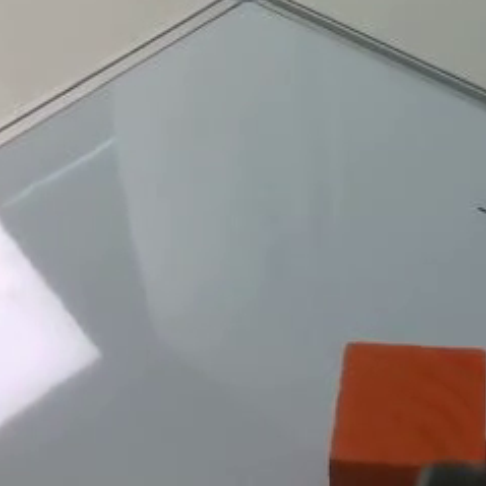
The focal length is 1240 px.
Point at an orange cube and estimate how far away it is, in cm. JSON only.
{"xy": [409, 407], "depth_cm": 39.9}
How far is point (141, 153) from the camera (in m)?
0.649
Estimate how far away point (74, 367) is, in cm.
53.8
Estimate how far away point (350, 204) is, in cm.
62.6
